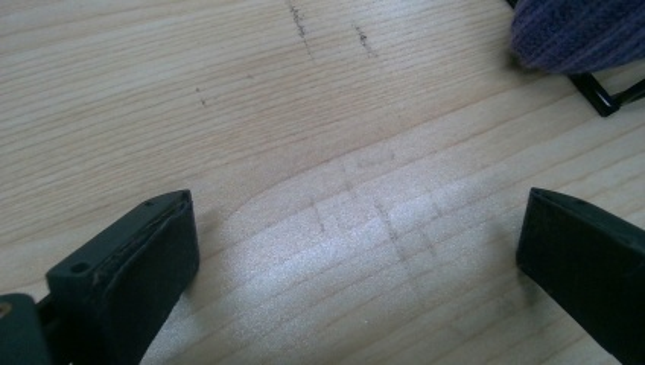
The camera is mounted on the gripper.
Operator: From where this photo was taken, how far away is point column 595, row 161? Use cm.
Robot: 10.8
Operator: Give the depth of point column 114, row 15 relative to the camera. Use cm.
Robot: 13.3
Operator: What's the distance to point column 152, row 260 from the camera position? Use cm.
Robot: 6.8
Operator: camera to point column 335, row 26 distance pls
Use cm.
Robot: 12.9
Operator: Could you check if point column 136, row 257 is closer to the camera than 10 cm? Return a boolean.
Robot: True
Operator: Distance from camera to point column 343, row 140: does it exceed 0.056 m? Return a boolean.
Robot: True
